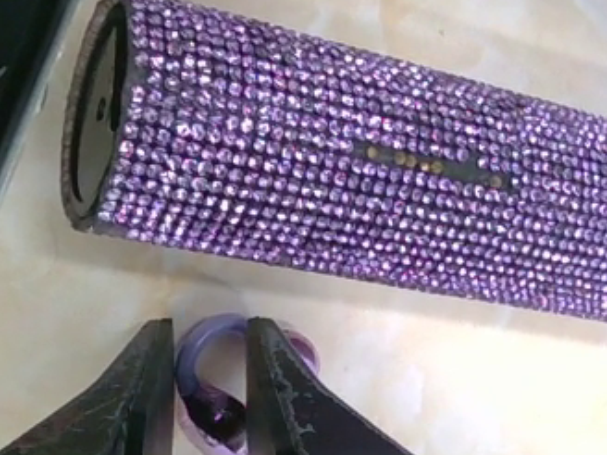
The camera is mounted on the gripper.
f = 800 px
> Tell me if point (315, 195) is farther away than point (180, 270). Write 1 for yes and 0 for no.
0
> How far does the camera sit from point (39, 293)? Measure in cm. Tell me briefly.
Estimated at 13.6cm.
> In the actual world, point (104, 148) is how far from point (245, 287)? Measure in cm. Tell me briefly.
The distance is about 5.6cm.
> is the camera less than 6cm away from point (37, 322)
Write 1 for yes and 0 for no.
0
> How far does point (39, 293) sit from point (432, 10)? Measure in cm. Tell me briefly.
It's about 9.1cm.
> how far away is point (104, 148) from the camera in this shot
Measure in cm. Tell me briefly.
Point (104, 148) sits about 10.7cm away.
> Find the depth of point (432, 10). Measure in cm. Tell me briefly.
It's roughly 15.8cm from the lens.
